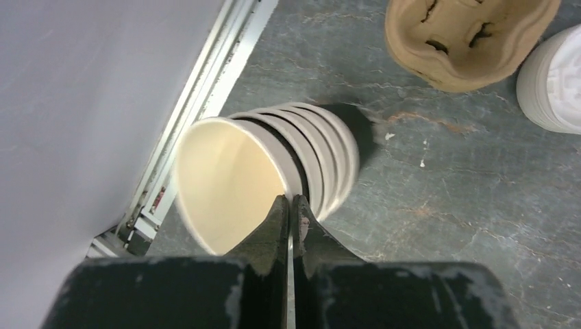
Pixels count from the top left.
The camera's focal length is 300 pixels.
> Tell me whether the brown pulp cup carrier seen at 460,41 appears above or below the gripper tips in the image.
above
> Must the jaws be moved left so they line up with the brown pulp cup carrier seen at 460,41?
no
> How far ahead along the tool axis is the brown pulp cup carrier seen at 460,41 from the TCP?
16.7 cm
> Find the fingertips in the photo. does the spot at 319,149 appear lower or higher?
higher
